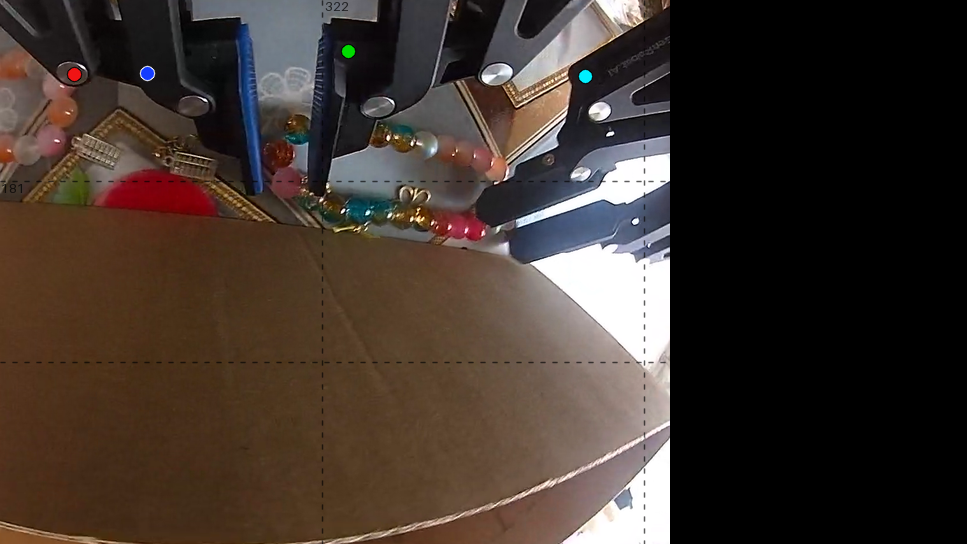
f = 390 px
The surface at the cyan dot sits 11.6 centimetres from the camera.
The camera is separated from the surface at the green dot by 6.9 centimetres.
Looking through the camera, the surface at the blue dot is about 6.1 centimetres away.
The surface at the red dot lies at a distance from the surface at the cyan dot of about 16.5 centimetres.
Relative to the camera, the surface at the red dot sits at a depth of 5.7 centimetres.
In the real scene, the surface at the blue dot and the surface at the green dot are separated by 3.9 centimetres, point to point.
